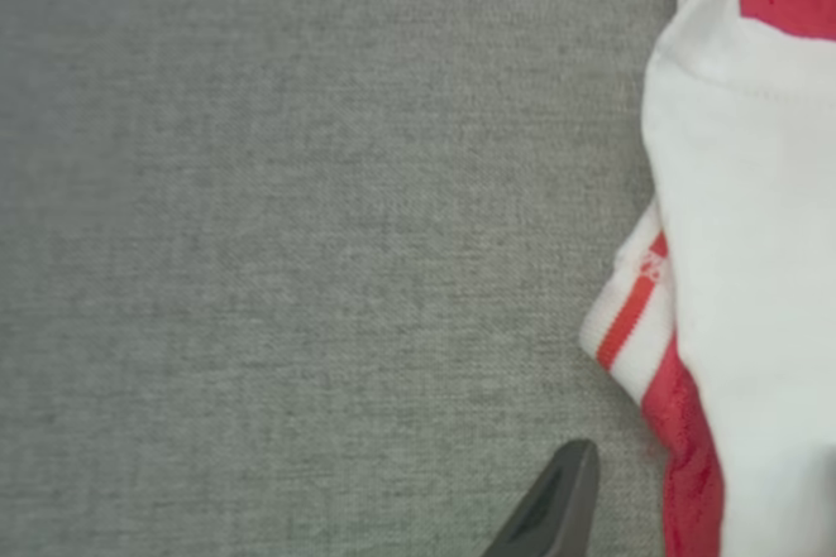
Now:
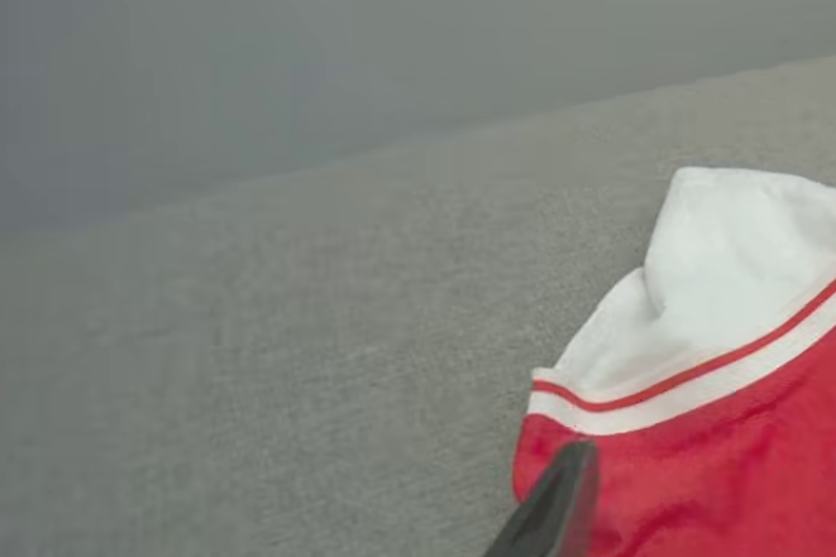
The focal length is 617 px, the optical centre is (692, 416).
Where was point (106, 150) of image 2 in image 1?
out of view
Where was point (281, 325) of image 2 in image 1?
out of view
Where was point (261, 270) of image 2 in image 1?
out of view
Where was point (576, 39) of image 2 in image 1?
out of view
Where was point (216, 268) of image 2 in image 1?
out of view
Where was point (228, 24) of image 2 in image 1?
out of view
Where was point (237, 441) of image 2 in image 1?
out of view
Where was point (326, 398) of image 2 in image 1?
out of view
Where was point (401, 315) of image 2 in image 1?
out of view
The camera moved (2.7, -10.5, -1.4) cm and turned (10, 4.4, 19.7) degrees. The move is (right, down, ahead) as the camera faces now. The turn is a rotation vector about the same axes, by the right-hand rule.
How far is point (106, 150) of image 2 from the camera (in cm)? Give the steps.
In image 1: out of view, so can't triangulate
Depth: about 42.7 cm
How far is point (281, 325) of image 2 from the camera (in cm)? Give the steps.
In image 1: out of view, so can't triangulate
Depth: about 21.9 cm
